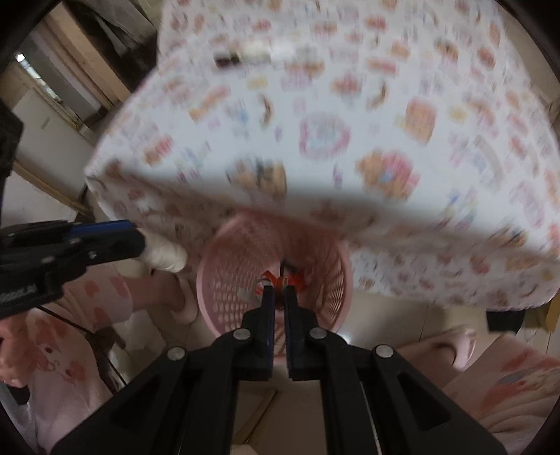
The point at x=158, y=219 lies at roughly 385 millimetres from the camera.
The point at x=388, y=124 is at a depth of 109 millimetres.
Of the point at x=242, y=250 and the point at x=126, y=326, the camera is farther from the point at x=126, y=326.
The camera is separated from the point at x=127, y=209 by 296 millimetres.
